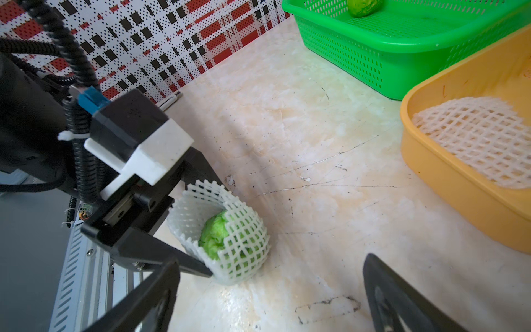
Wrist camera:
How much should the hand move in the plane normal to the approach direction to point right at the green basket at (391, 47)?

Right: 0.13 meters, up: 0.10 meters.

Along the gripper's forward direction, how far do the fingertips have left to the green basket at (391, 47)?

~0.17 meters.

